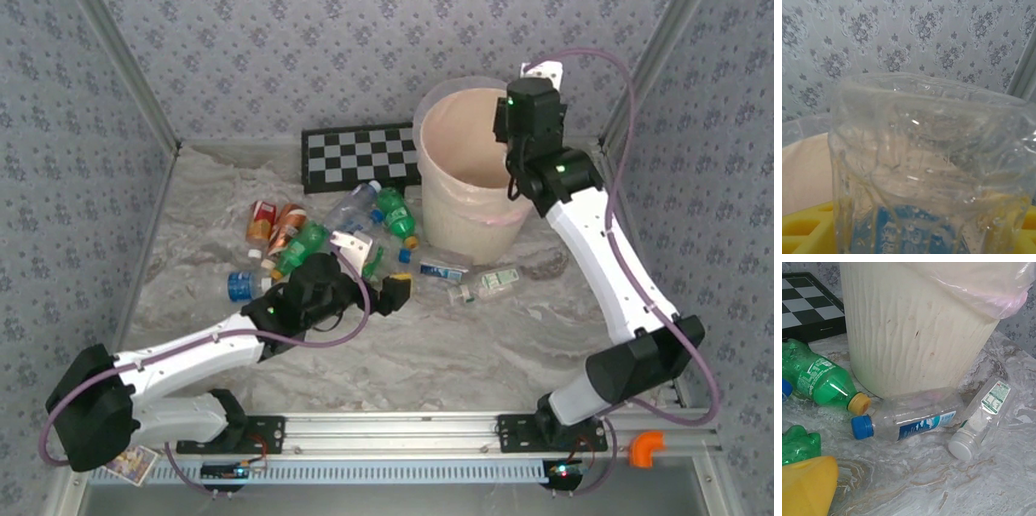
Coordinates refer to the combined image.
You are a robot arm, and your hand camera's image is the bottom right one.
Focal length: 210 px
**What forward distance along the gripper's pointing direction separates the fingertips from the blue label at <920, 426>?
A. 170mm
B. 310mm**
A

**What's the lateral misalignment of the yellow cap at <859, 404> relative to the jaws?
A. right: 111mm
B. left: 111mm**
B

**how far ahead of the gripper tips is the yellow cap at <859, 404> along its axis
A. 439mm
B. 178mm
C. 280mm**
B

**Would you say the blue label at <920, 426> is left or right of the gripper?
A. right
B. left**
B

